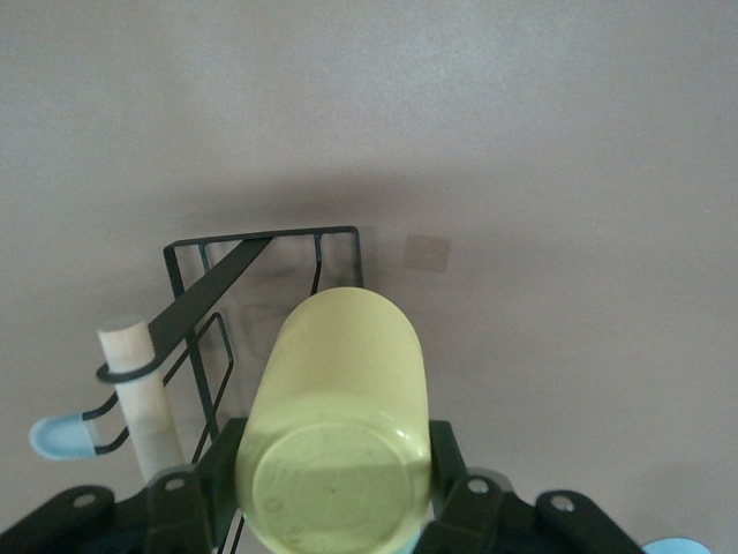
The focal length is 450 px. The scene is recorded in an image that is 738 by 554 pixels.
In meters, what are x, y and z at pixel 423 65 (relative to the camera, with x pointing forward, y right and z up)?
(0.266, 0.031, 0.128)

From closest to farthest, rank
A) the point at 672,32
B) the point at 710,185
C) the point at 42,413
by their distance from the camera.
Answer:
the point at 672,32, the point at 710,185, the point at 42,413

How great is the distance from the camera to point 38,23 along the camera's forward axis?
0.26 metres

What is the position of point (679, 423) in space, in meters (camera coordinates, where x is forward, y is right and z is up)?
(0.344, 0.239, -0.112)

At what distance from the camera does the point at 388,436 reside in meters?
0.12

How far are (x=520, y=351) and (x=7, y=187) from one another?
0.37 m

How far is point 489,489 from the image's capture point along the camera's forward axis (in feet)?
0.36

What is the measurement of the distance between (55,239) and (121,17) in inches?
6.00

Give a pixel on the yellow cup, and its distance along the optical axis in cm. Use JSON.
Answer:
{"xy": [337, 428], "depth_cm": 11.9}

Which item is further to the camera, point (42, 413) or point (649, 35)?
point (42, 413)

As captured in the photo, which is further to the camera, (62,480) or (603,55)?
(62,480)

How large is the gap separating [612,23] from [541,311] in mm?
182

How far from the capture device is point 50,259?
0.31 metres

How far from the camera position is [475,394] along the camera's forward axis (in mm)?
340

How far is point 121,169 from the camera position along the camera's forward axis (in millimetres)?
290

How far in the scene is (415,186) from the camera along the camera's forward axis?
0.29 meters

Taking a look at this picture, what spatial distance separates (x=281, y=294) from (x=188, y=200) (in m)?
0.09

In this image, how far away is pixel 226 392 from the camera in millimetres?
345
